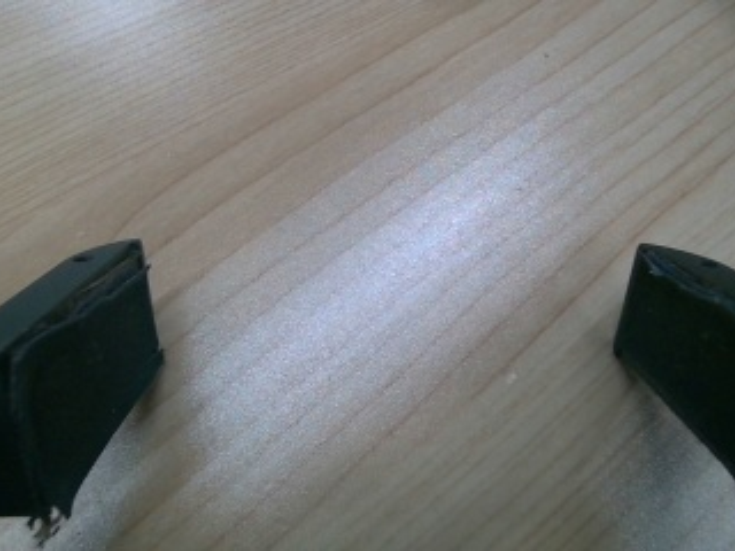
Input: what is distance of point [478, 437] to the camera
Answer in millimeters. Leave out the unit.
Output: 94
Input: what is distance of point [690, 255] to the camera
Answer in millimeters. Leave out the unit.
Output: 77
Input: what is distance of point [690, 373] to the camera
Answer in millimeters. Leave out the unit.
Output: 72
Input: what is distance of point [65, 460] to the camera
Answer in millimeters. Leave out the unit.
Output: 64
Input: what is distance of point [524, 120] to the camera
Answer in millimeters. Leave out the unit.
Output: 123
